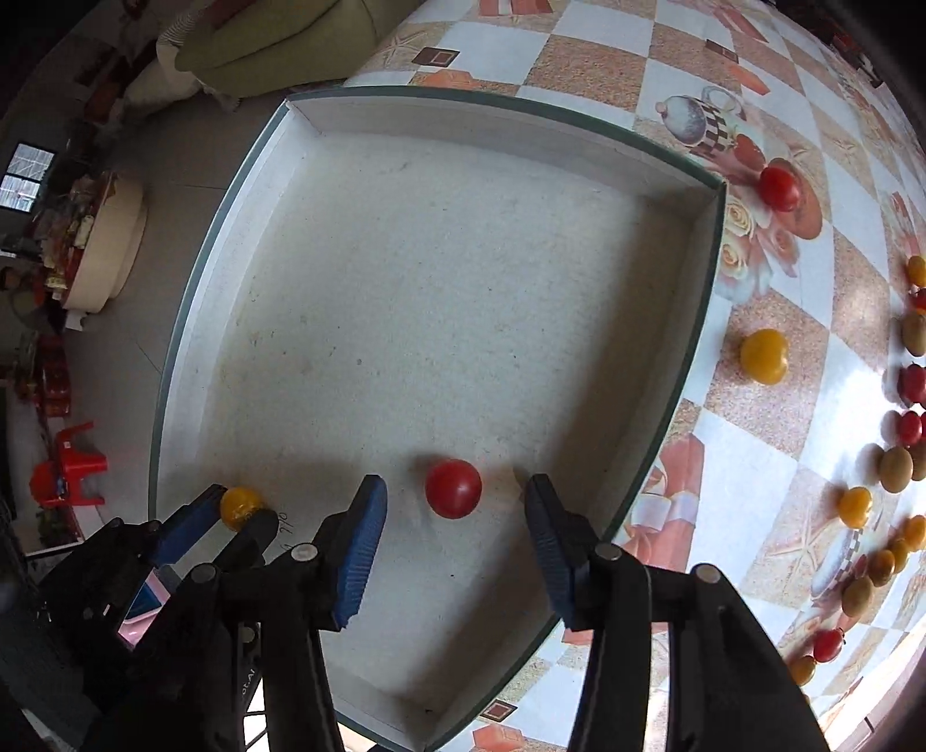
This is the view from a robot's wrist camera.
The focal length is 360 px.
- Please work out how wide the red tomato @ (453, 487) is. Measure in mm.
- 21 millimetres
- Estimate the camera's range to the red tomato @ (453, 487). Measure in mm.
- 121 millimetres
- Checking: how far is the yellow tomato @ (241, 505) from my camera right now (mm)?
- 145 millimetres
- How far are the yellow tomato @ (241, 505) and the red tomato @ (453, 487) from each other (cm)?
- 10.8 centimetres
